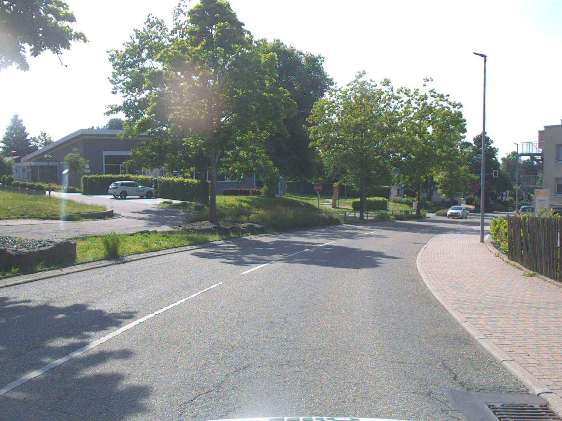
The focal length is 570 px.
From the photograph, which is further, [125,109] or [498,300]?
[125,109]

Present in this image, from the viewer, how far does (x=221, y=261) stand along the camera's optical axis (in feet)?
51.7

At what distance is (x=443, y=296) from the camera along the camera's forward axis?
10035 mm

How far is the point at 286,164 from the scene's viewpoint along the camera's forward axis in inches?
2188

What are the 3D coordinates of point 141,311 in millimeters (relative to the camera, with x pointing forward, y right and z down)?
(8325, -2047, 1410)

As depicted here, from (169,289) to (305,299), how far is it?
8.67ft

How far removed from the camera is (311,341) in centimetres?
668

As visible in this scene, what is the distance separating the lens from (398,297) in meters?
10.0

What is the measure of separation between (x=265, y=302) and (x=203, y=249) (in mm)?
10152

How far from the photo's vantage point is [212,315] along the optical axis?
806 cm

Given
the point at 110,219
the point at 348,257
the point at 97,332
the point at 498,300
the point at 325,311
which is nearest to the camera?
the point at 97,332

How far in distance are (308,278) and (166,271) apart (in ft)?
11.2

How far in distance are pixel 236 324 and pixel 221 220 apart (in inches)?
899

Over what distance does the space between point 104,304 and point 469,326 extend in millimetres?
5469

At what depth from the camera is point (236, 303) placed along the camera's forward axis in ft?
30.0

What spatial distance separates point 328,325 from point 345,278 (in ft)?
16.8

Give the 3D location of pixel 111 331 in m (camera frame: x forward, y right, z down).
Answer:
(7.05, -2.10, 1.43)

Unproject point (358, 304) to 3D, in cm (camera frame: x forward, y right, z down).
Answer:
(916, 124, 145)

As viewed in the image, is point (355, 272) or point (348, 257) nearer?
point (355, 272)

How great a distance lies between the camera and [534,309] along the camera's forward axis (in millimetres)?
8481

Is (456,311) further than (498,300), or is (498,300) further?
(498,300)

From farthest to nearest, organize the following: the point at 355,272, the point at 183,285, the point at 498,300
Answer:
the point at 355,272, the point at 183,285, the point at 498,300

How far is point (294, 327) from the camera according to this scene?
24.2ft
